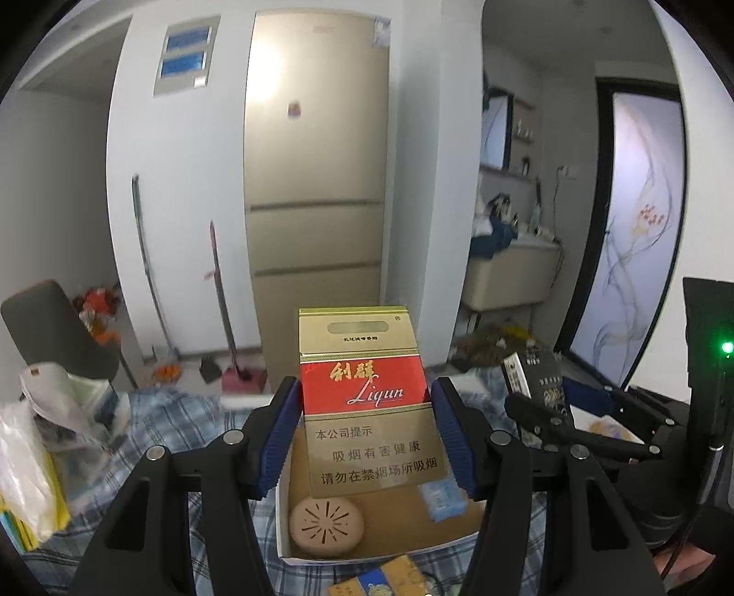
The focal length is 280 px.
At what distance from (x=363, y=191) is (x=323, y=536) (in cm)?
102.1

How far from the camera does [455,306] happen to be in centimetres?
147.1

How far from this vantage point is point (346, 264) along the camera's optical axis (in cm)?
110.0

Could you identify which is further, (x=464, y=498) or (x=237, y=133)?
(x=237, y=133)

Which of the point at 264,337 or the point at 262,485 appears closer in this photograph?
the point at 262,485

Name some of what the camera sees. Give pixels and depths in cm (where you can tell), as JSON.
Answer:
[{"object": "tissues", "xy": [537, 376]}, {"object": "blue plaid cloth", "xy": [165, 422], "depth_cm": 31.2}, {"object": "gold-and-red cigarette pack", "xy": [367, 399], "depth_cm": 11.4}, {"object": "tall beige fridge", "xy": [317, 183], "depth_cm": 92.3}, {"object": "round beige puff", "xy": [327, 527], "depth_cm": 23.2}]

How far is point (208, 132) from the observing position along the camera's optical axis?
3.485 feet

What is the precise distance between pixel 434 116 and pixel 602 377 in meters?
1.969

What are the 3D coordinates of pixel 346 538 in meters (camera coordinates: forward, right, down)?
(0.221, -0.022, 0.239)

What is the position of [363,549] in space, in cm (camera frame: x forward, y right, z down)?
(22.0, -0.4, 25.7)

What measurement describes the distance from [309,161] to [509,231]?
41.06 inches

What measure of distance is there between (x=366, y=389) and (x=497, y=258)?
1.451 metres

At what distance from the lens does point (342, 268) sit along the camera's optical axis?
1101 millimetres

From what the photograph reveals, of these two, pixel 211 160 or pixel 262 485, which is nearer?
pixel 262 485

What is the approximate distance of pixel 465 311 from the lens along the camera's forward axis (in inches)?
79.59

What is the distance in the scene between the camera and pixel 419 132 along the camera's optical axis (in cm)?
116.5

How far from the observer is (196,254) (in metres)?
1.327

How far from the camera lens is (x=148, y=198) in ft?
3.585
